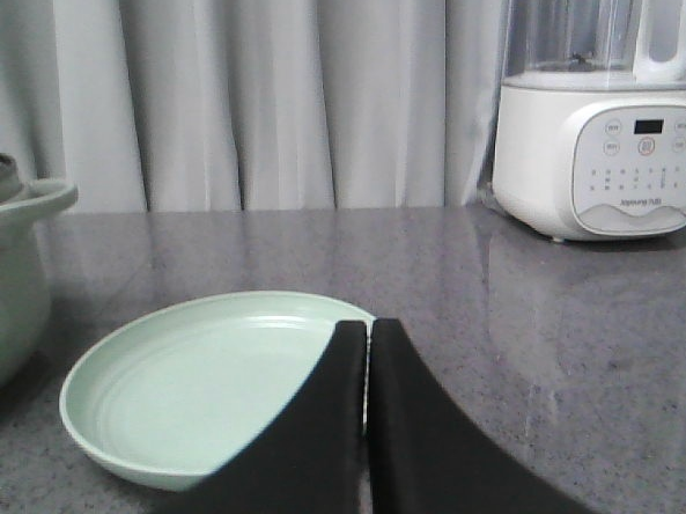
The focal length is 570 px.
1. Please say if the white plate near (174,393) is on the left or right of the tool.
left
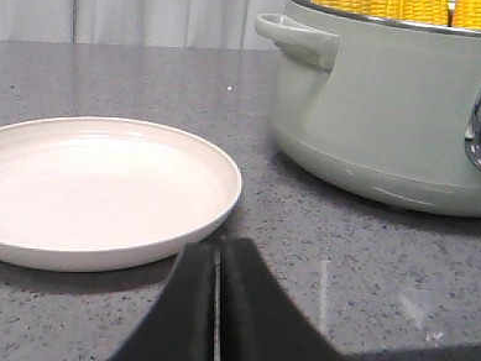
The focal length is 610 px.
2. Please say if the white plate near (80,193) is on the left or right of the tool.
left
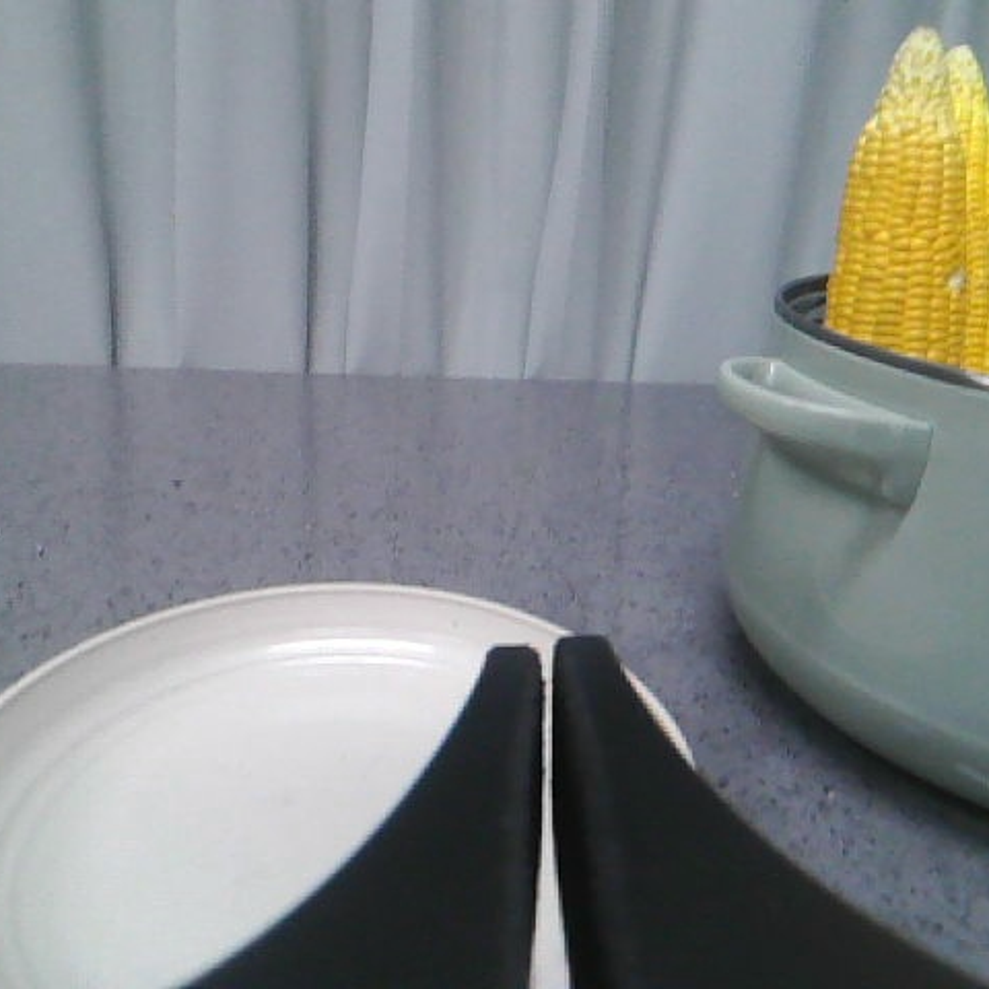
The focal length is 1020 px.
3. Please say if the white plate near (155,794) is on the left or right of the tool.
left
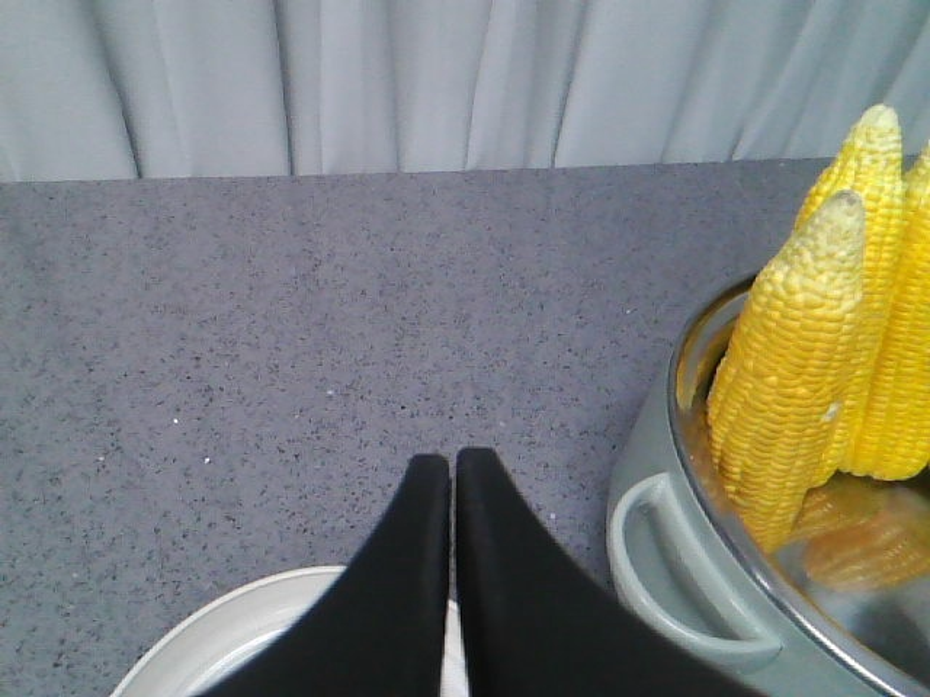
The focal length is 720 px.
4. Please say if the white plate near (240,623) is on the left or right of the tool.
left
